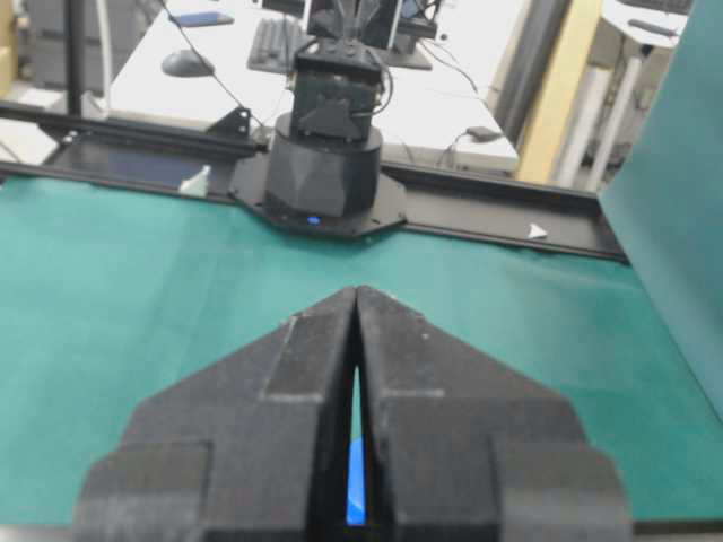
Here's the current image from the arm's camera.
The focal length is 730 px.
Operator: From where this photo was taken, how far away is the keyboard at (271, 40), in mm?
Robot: 1508 millimeters from the camera.
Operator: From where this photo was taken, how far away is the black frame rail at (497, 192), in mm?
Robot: 968 millimeters from the camera.
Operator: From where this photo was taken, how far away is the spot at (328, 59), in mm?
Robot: 661 millimeters from the camera.
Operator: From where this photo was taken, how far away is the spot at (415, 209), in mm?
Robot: 901 millimeters from the camera.
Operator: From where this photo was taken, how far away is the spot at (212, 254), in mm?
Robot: 728 millimeters from the camera.
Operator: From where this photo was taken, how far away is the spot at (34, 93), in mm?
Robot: 2540 millimeters from the camera.
